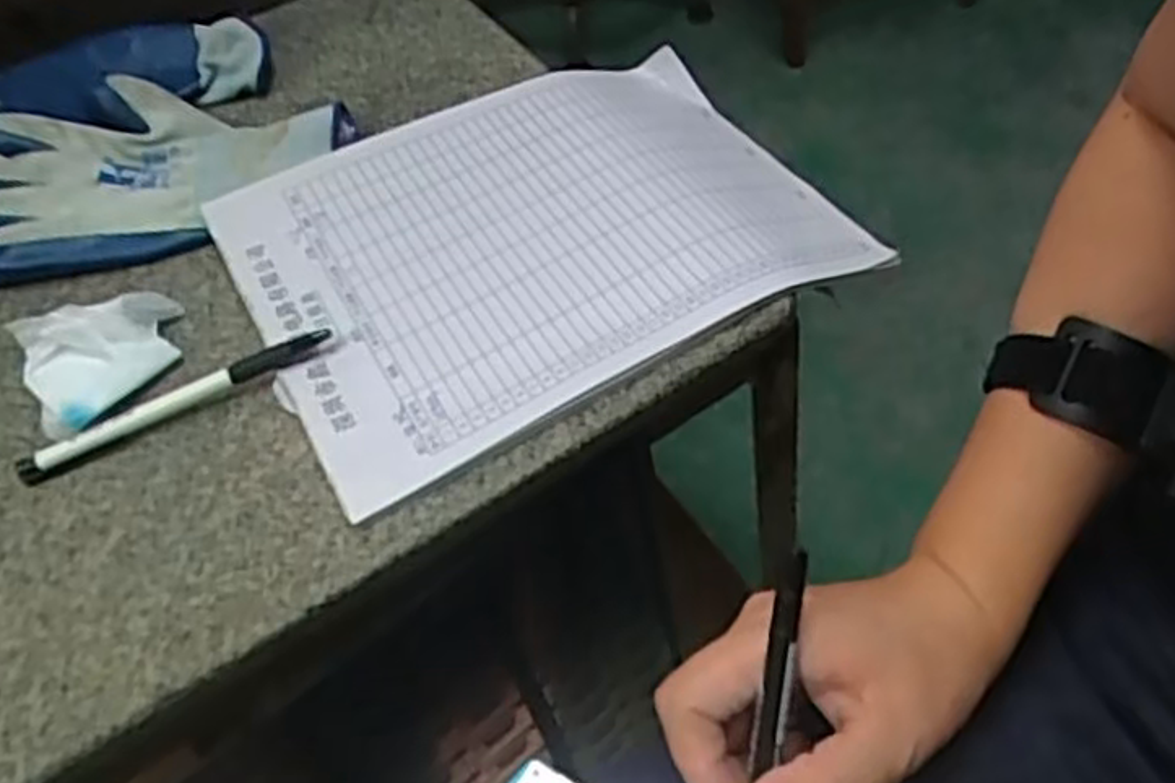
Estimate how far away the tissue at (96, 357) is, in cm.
46.8
